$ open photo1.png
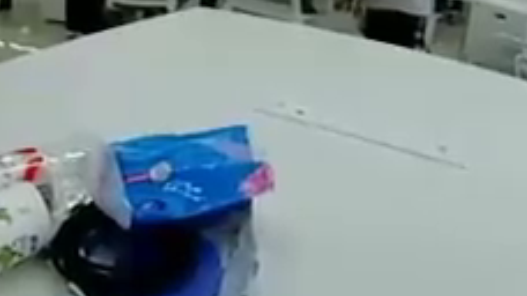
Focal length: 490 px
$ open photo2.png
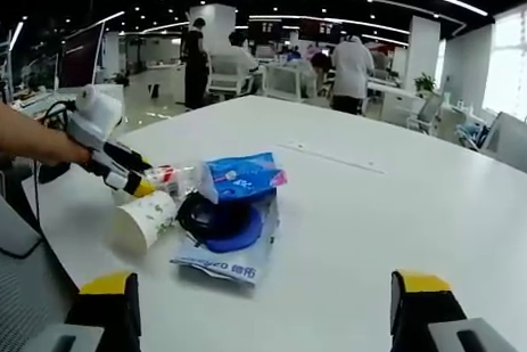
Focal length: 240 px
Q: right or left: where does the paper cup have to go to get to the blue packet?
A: right
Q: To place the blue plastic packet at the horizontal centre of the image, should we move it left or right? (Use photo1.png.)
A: right
